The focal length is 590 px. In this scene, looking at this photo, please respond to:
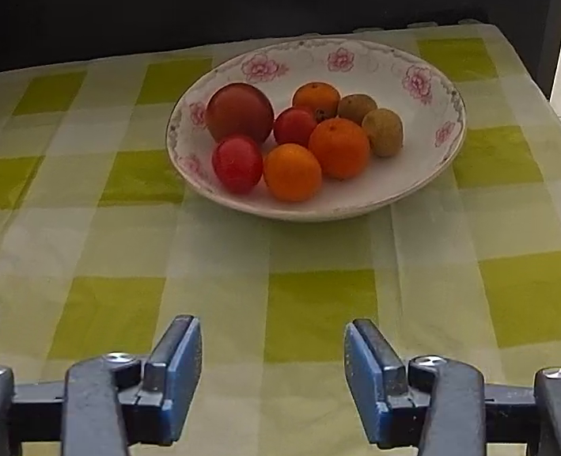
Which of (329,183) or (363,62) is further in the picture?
(363,62)

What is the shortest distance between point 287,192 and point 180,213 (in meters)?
0.071

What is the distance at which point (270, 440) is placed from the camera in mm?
247

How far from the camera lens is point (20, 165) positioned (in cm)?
40.5

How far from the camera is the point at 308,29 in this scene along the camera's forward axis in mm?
484

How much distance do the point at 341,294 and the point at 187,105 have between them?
0.167 m

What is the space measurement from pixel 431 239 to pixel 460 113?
0.081 m

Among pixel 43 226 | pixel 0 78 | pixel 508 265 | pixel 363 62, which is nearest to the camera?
pixel 508 265

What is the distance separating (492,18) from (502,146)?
0.571ft

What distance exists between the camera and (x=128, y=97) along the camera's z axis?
453 mm

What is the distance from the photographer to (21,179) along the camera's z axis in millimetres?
393

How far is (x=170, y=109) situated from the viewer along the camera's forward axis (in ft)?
1.431

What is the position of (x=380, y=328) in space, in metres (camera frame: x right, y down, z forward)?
(0.049, 0.050, 0.284)

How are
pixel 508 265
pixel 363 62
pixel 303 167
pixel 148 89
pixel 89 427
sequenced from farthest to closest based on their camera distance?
pixel 148 89, pixel 363 62, pixel 303 167, pixel 508 265, pixel 89 427

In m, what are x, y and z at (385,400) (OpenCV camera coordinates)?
(0.019, 0.031, 0.101)

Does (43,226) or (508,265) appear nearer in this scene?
(508,265)

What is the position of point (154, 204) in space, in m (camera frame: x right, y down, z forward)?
(-0.079, -0.014, 0.364)

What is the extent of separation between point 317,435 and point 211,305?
0.093m

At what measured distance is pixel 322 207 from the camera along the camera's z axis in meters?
0.337

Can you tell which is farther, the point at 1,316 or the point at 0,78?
the point at 0,78

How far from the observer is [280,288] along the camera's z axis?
309mm

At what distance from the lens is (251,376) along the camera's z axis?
0.894 feet

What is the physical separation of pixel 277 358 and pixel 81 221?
162 mm
